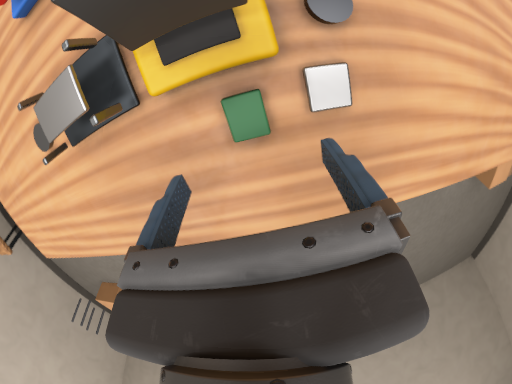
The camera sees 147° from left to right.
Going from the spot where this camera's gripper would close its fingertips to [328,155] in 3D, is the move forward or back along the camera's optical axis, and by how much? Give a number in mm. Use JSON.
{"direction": "back", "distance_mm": 26}

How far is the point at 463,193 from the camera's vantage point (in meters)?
1.361

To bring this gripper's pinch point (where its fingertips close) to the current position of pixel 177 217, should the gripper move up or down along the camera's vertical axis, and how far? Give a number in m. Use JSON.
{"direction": "down", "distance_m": 0.038}

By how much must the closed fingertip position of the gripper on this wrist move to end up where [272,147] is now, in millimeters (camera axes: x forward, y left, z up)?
(95, -25, 37)

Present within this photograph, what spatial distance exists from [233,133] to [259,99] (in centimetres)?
4.9

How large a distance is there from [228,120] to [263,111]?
0.040 m

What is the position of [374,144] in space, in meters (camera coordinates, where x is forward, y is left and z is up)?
(0.244, -0.168, 0.067)

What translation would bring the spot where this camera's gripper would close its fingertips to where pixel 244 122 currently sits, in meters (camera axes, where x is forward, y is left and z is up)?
(0.062, 0.009, 0.058)

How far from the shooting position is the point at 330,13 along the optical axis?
13.7cm

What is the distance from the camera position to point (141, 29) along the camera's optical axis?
0.315ft

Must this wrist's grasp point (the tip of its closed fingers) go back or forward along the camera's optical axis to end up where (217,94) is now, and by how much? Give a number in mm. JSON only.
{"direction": "forward", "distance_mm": 53}

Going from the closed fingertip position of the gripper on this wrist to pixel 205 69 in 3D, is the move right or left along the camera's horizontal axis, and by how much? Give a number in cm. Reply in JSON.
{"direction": "left", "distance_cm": 4.4}

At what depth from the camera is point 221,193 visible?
29.0 centimetres

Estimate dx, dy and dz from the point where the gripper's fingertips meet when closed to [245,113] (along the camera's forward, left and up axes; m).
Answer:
(0.055, 0.008, 0.067)

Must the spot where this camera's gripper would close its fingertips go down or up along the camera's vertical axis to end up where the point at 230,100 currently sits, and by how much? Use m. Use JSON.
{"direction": "up", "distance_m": 0.079}

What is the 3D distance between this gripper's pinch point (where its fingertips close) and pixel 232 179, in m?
0.126

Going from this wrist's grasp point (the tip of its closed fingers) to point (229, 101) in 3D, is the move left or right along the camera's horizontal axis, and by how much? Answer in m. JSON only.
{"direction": "left", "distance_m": 0.025}

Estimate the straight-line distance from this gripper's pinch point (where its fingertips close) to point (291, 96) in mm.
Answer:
115

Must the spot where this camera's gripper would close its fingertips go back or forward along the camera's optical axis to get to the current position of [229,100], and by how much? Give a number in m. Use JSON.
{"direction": "forward", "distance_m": 0.046}

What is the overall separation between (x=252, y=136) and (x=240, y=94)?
51 mm
